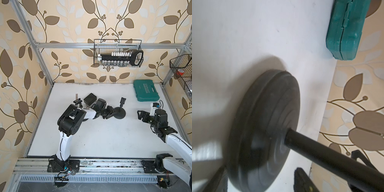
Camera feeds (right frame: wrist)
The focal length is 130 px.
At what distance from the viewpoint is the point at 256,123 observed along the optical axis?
0.287ft

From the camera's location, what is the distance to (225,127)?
0.080 meters

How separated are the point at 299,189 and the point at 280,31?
11.4cm

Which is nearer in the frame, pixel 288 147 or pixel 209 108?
pixel 209 108

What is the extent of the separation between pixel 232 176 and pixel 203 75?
73mm

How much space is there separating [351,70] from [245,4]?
0.590 metres

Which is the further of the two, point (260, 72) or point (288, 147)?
point (288, 147)

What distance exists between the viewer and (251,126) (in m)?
0.085

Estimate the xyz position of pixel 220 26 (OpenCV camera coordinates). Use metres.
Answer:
(-0.034, -0.033, 0.061)

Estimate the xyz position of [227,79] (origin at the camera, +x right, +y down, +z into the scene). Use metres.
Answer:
(-0.037, -0.010, 0.072)

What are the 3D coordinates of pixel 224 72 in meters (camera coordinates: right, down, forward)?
(-0.037, -0.013, 0.069)

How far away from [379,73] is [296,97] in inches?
21.15

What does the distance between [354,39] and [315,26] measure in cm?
9.7

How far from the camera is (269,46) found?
0.345ft

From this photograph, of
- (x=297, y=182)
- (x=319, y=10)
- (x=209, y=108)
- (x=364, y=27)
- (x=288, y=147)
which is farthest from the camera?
(x=364, y=27)

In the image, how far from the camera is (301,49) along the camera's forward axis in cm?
17.4

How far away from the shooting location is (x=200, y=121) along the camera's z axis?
61mm

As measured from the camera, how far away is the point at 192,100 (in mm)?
55

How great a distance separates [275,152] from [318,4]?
0.633 ft

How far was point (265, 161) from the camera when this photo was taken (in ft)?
0.333

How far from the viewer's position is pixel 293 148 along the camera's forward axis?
0.128 meters

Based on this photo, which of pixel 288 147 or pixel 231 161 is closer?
pixel 231 161

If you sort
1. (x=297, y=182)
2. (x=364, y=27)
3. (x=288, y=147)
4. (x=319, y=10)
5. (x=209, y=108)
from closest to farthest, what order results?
1. (x=209, y=108)
2. (x=297, y=182)
3. (x=288, y=147)
4. (x=319, y=10)
5. (x=364, y=27)
